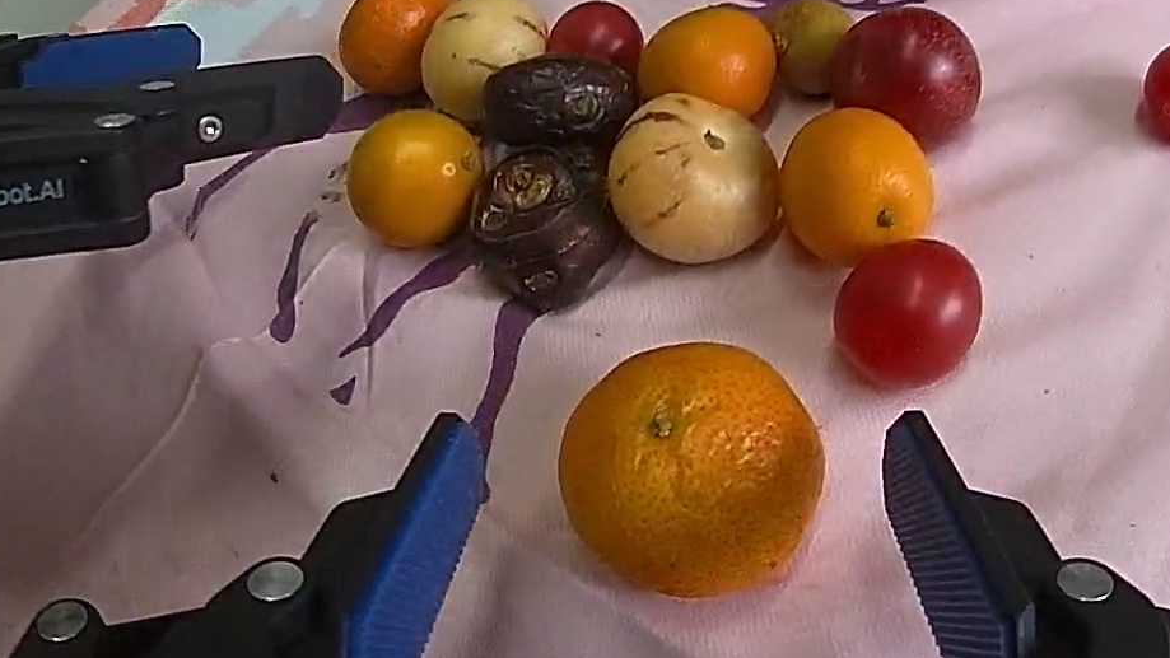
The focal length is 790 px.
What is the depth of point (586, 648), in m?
0.13
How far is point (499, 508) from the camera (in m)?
0.16
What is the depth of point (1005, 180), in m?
0.19
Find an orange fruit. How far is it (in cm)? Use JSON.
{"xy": [690, 460], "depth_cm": 11.9}
